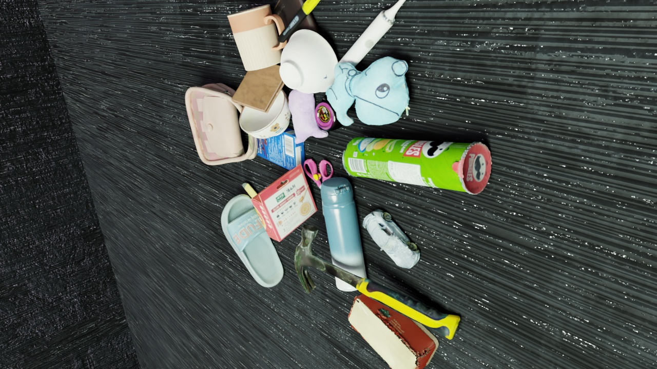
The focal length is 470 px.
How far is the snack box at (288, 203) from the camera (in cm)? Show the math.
Endpoints: (263, 222), (309, 187)
Physical size ≈ 11.9 cm
Size in the image = sqrt((309 - 263)^2 + (222 - 187)^2) = 58 px
Depth = focal length * physical size / size in the image = 470 * 11.9 / 58 = 96.4 cm
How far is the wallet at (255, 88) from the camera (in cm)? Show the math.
Endpoints: (278, 65), (253, 108)
Physical size ≈ 10.3 cm
Size in the image = sqrt((278 - 253)^2 + (108 - 65)^2) = 50 px
Depth = focal length * physical size / size in the image = 470 * 10.3 / 50 = 96.8 cm
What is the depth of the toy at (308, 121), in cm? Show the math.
Endpoints: (292, 90), (304, 141)
Physical size ≈ 10.2 cm
Size in the image = sqrt((304 - 292)^2 + (141 - 90)^2) = 52 px
Depth = focal length * physical size / size in the image = 470 * 10.2 / 52 = 92.2 cm
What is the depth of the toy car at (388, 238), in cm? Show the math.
Endpoints: (369, 213), (414, 265)
Physical size ≈ 12.3 cm
Size in the image = sqrt((414 - 369)^2 + (265 - 213)^2) = 69 px
Depth = focal length * physical size / size in the image = 470 * 12.3 / 69 = 83.8 cm
